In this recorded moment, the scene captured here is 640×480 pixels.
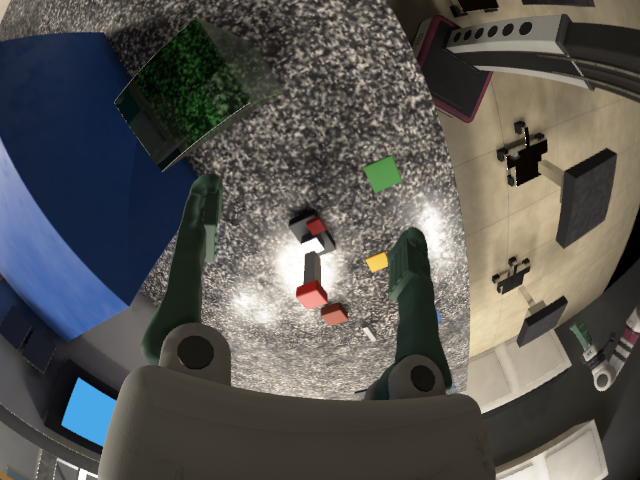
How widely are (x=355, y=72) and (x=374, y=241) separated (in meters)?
0.351

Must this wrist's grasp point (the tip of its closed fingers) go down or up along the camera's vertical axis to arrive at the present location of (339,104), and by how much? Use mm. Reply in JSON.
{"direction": "up", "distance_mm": 216}

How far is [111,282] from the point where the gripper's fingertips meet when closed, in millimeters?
250

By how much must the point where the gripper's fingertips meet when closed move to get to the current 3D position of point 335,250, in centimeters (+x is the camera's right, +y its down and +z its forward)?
(3.9, 3.4, 41.8)

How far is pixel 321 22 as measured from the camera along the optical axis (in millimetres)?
280

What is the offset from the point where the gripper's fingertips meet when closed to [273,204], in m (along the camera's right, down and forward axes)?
(-0.089, -0.060, 0.346)

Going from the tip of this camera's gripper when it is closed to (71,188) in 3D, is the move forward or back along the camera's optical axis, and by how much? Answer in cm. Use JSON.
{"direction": "forward", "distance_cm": 4.2}

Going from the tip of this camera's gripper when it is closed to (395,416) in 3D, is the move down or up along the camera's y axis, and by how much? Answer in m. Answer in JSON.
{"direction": "down", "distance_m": 0.047}

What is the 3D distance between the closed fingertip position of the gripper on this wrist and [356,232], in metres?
0.398

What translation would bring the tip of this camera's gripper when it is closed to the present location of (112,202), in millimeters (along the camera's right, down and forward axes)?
(-266, -38, 100)

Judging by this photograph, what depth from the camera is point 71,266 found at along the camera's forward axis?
180 millimetres

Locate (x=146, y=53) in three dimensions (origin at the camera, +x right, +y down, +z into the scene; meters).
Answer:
(-0.319, -0.343, 0.275)

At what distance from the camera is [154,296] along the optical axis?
2.187 feet

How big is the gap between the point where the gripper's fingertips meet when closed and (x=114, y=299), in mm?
260

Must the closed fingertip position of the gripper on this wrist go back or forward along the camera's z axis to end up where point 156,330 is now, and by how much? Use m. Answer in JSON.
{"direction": "back", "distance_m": 0.084}

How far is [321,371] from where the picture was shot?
961 millimetres

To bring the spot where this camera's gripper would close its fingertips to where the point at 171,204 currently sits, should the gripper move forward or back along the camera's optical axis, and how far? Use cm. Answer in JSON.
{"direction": "forward", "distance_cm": 20.8}

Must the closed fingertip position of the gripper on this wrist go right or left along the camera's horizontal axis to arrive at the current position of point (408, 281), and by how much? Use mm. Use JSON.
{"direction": "right", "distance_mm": 46}

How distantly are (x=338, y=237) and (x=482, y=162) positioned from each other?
134.2cm

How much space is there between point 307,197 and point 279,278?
9.32 inches
